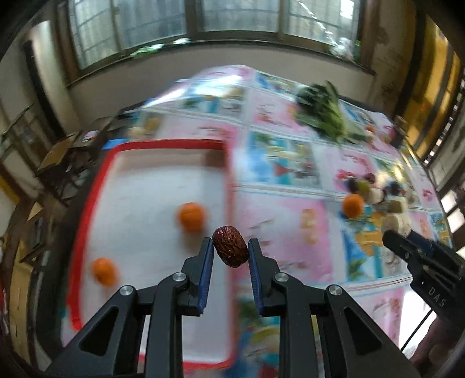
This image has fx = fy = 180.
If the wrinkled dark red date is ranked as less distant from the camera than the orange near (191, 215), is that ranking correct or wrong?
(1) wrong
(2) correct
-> (2) correct
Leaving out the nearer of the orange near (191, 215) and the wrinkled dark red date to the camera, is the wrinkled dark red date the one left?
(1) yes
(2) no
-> (2) no
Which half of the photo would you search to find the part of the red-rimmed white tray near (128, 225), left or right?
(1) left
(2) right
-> (1) left
